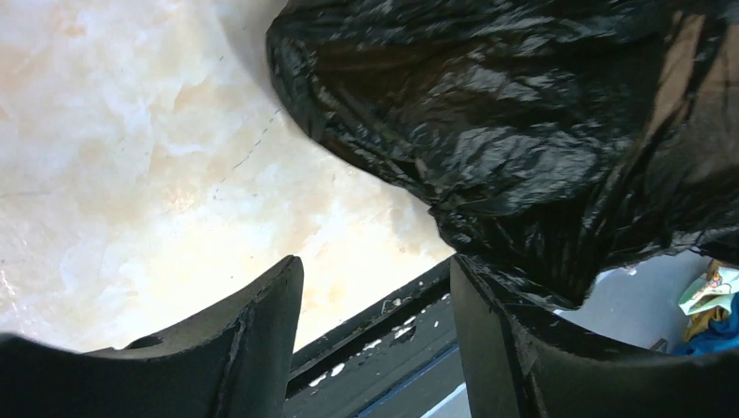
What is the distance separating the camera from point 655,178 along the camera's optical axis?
0.704 feet

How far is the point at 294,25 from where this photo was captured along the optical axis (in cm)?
18.3

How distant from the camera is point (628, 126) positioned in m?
0.191

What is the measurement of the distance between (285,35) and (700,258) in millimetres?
764

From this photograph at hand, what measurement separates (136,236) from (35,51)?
87mm

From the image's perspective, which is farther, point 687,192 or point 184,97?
point 687,192

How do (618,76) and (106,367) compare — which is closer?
(106,367)

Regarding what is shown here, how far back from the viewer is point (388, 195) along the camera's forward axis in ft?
0.899

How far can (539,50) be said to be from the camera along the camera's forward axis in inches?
7.10

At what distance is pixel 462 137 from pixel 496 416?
0.126m

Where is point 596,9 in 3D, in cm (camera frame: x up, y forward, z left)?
(9.0, 17.9, -10.2)

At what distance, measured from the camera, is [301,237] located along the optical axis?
24.9cm

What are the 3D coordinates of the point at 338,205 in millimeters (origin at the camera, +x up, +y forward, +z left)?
(2, 256, 19)

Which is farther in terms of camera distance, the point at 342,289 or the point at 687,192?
the point at 342,289

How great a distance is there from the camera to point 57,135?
170mm

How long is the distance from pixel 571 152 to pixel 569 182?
0.019m

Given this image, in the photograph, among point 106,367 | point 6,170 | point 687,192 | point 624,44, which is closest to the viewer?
point 106,367

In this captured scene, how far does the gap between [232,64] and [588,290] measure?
24.6 centimetres

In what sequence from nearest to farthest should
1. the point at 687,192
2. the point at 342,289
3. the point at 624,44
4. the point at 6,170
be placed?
1. the point at 6,170
2. the point at 624,44
3. the point at 687,192
4. the point at 342,289

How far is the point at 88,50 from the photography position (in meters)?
0.166

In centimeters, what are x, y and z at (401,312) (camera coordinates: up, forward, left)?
(-8.3, 32.3, -2.6)

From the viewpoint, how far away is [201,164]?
0.205m
